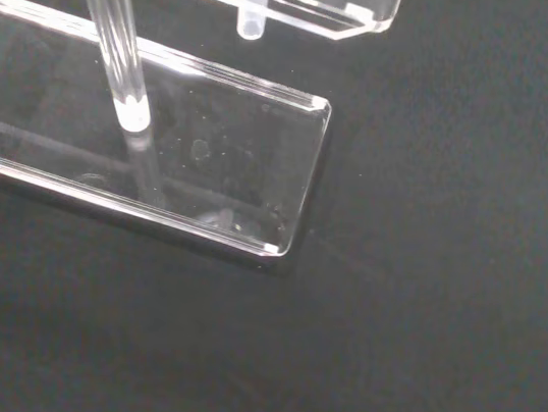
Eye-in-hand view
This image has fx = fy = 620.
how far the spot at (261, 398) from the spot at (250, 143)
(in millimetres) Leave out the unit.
134

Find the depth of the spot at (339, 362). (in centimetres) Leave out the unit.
30.8

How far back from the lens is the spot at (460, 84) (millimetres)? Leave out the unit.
374

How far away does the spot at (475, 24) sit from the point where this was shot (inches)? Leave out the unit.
15.4

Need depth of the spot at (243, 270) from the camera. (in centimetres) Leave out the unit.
31.8

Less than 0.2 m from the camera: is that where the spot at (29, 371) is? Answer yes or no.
No

